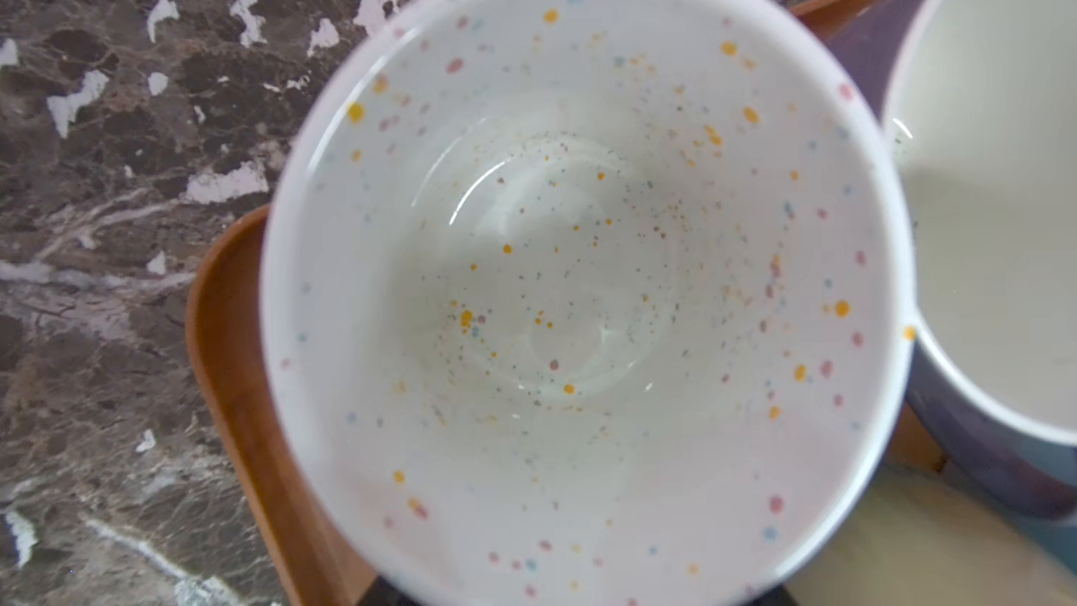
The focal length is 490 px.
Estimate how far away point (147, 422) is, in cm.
15.3
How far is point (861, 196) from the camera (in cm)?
7.0
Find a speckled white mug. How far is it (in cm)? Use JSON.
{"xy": [588, 257], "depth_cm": 14.3}
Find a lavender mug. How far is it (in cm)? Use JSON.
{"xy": [1065, 70], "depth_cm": 10.8}
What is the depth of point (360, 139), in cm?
7.2
